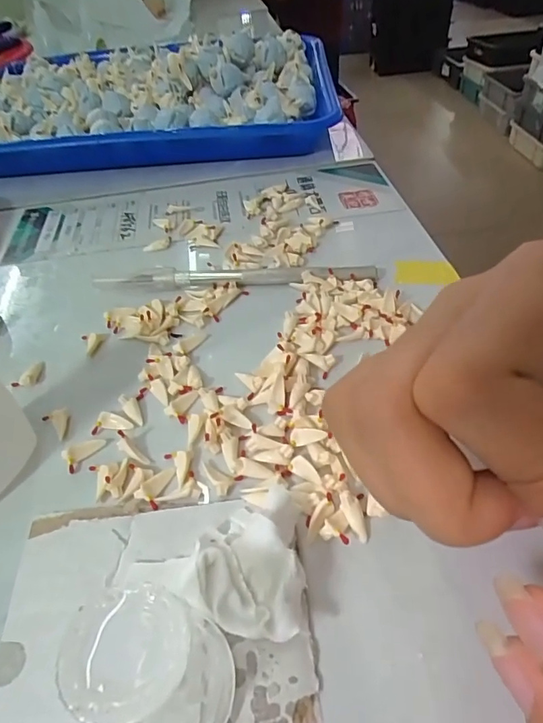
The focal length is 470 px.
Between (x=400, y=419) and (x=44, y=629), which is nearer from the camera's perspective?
(x=400, y=419)

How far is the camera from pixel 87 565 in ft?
0.485

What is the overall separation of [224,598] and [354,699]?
42mm

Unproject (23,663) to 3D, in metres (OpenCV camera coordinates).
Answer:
(-0.070, 0.085, 0.130)

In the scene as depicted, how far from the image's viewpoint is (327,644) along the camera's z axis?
0.132 meters

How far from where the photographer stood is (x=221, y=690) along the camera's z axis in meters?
0.118

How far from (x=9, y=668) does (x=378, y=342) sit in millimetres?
177

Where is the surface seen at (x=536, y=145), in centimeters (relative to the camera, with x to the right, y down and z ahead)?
(98.9, -80.8, 177.9)

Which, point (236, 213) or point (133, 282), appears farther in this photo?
point (236, 213)

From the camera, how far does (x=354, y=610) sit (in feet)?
0.446

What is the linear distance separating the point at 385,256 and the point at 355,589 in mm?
182

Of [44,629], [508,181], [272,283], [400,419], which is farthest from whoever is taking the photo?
[508,181]

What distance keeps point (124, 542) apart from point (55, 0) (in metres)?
0.905

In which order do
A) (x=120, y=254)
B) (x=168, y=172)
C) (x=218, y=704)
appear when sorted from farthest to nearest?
1. (x=168, y=172)
2. (x=120, y=254)
3. (x=218, y=704)

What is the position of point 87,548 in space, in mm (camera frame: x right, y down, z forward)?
(-60, 61, 152)

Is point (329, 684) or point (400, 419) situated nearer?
point (400, 419)

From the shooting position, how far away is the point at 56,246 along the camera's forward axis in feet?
0.963

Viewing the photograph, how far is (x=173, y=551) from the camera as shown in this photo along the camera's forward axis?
0.150m

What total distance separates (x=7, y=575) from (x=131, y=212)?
0.780 ft

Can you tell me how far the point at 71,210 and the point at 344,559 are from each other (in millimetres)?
292

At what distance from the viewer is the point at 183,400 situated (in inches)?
7.66

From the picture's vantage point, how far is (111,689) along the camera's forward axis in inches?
3.61

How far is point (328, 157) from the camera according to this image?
35.5 centimetres
